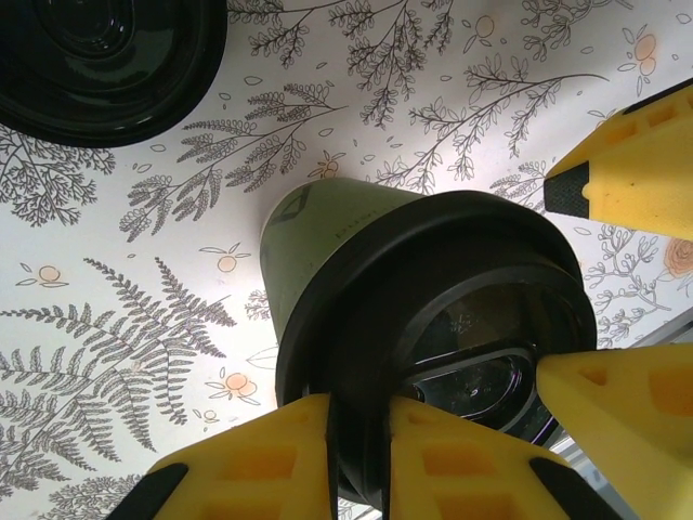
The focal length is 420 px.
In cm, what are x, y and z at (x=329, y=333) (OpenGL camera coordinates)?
(-0.5, -1.6, -9.3)

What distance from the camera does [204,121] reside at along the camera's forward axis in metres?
0.173

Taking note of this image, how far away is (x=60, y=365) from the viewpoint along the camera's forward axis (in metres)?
0.194

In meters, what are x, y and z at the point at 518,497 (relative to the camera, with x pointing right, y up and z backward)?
(0.023, -0.032, -0.056)

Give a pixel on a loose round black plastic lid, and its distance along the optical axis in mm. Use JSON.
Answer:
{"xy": [97, 54], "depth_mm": 144}

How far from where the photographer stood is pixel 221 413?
0.746 ft

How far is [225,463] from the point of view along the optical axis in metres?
0.065

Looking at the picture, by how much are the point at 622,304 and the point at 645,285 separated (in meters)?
0.020

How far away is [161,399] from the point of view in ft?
0.704

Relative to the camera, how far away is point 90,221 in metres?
0.176

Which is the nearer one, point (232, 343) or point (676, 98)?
point (676, 98)

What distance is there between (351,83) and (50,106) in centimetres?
11.2

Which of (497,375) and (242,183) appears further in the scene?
(242,183)

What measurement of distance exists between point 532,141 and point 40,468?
301mm

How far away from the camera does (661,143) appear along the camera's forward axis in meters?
0.131

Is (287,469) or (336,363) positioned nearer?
(287,469)

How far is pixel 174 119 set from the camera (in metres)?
0.144

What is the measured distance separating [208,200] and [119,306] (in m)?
0.064
